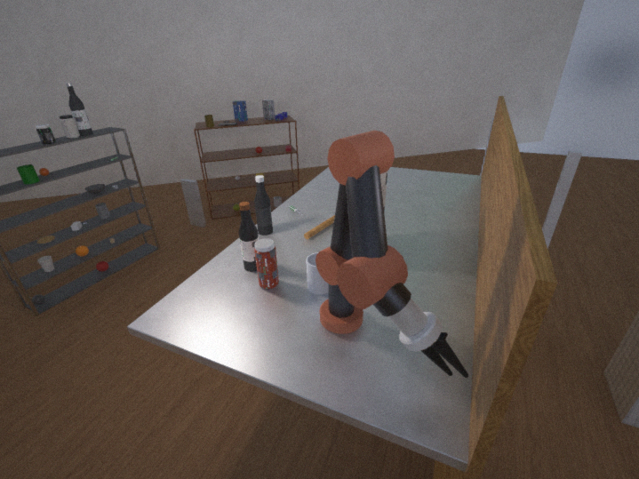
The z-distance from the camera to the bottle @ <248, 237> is 103.5 cm.
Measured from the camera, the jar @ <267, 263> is 96.5 cm away.
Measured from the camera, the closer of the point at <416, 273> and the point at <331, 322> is the point at <331, 322>.
